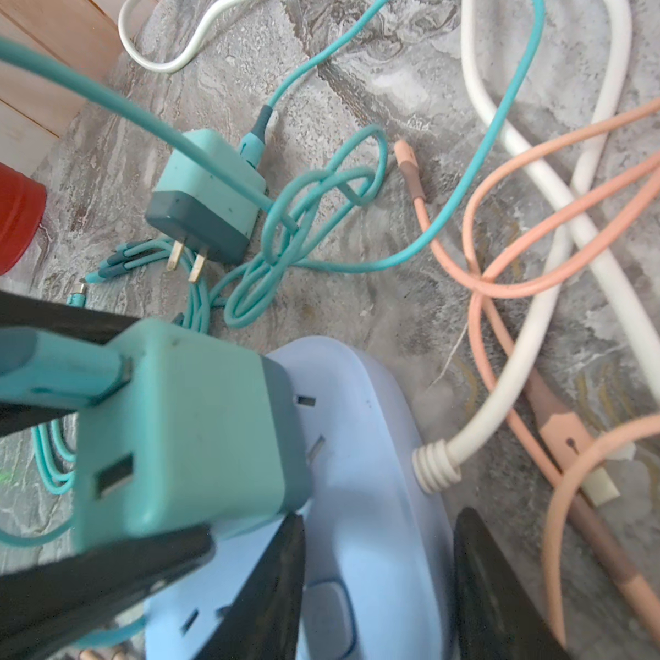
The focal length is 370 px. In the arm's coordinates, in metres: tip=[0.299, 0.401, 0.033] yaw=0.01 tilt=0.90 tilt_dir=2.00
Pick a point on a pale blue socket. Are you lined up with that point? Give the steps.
Pale blue socket: pixel (364, 457)
Where the gripper would land if lowered straight down: (366, 533)
Offset right in the image ≈ 0.000 m
Offset up in the image ≈ 0.018 m
Image right, in the arm's axes = (cos(yaw), sin(yaw)) = (cos(0.01), sin(0.01)) = (1.000, 0.010)
Image up, in the arm's axes = (-sin(yaw), cos(yaw)) = (-0.010, 1.000)
Move = offset right * image right + offset up * image up = 0.000 * (1.000, 0.010) + 0.018 * (-0.010, 1.000) = (0.000, 0.018) m
Target = tip + move = (0.299, 0.401) + (0.000, 0.018) = (0.299, 0.419) m
Distance to move = sqrt(0.000^2 + 0.018^2) = 0.018 m
Lined up (within 0.02 m)? 0.018 < 0.02, so yes
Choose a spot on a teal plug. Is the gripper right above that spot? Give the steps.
Teal plug: pixel (187, 428)
Where the gripper would land if lowered straight down: (366, 533)
Offset right in the image ≈ -0.017 m
Offset up in the image ≈ 0.023 m
Image right, in the arm's axes = (cos(yaw), sin(yaw)) = (cos(0.01), sin(0.01)) = (1.000, 0.010)
Image up, in the arm's axes = (-sin(yaw), cos(yaw)) = (-0.010, 1.000)
Move = offset right * image right + offset up * image up = -0.017 * (1.000, 0.010) + 0.023 * (-0.010, 1.000) = (-0.017, 0.023) m
Target = tip + move = (0.299, 0.401) + (-0.017, 0.023) = (0.282, 0.424) m
Distance to move = sqrt((-0.017)^2 + 0.023^2) = 0.029 m
Lined up (within 0.02 m)? 0.029 >= 0.02, so no
